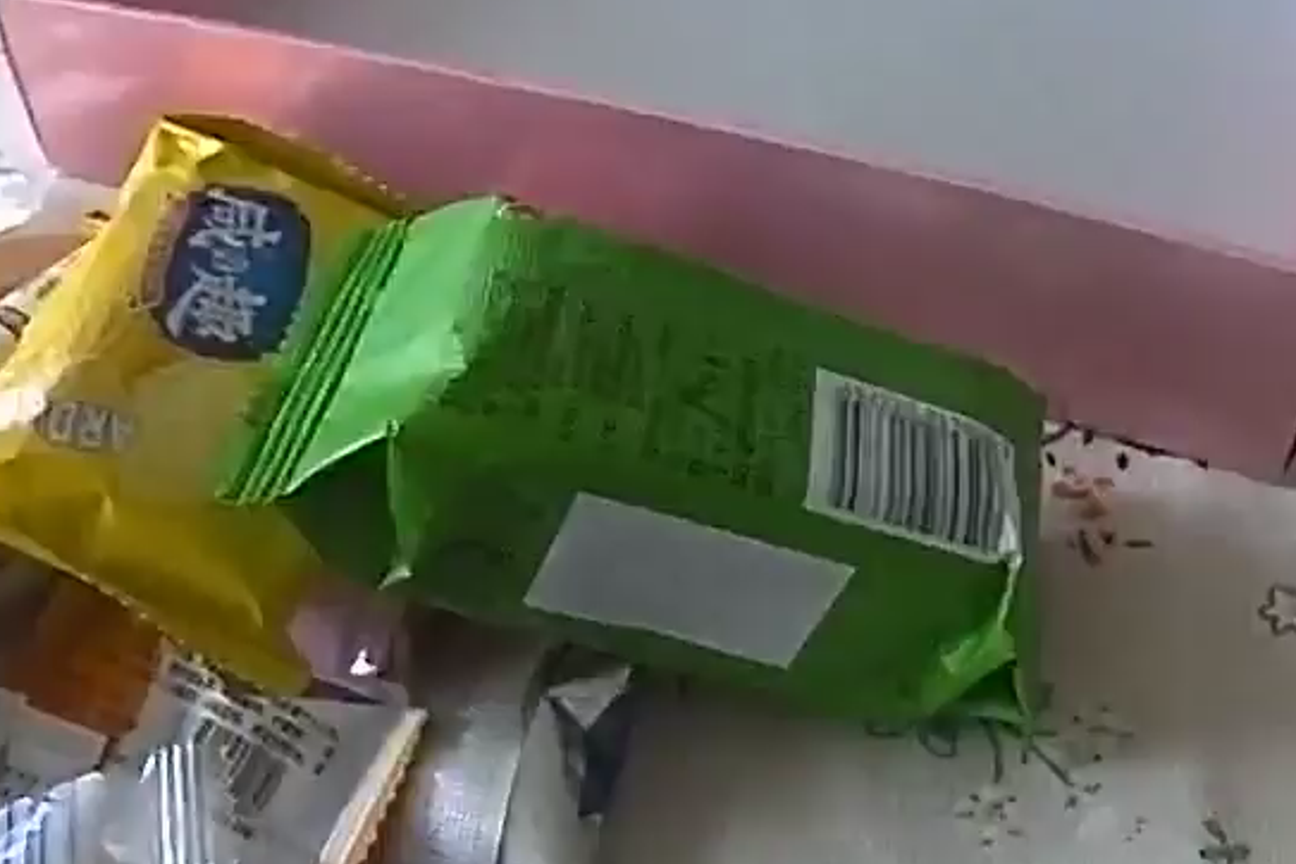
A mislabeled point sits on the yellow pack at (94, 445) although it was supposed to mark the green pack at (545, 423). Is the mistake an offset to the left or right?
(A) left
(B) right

(A)

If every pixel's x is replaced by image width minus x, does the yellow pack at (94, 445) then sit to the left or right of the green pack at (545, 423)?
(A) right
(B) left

(A)

